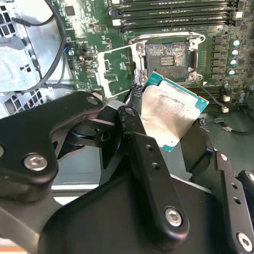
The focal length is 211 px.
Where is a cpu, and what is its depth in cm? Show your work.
Location: (169, 113)
Edges: (141, 100), (190, 127)
Span in pixels = √((190 − 141)² + (127 − 100)²) = 56 px
Real span ≈ 4.0 cm
Distance = focal length × real span / span in pixels = 211 × 4.0 / 56 = 15.1 cm
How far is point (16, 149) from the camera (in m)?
0.061
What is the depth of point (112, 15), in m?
0.253
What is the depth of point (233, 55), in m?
0.292
